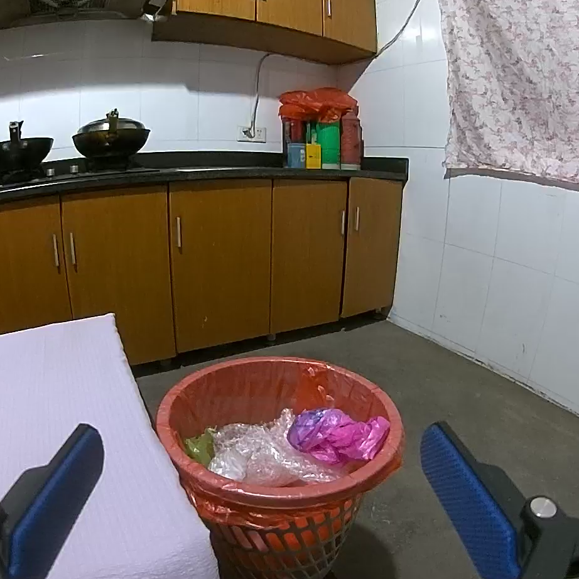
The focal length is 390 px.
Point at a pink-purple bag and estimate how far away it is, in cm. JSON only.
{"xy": [338, 430], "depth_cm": 42.6}
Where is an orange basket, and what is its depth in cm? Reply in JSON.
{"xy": [360, 487], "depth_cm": 32.8}
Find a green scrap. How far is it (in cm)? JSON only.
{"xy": [197, 447], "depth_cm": 42.2}
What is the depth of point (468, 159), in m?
1.408
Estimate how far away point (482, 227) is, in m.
1.419
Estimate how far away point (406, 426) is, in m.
1.170
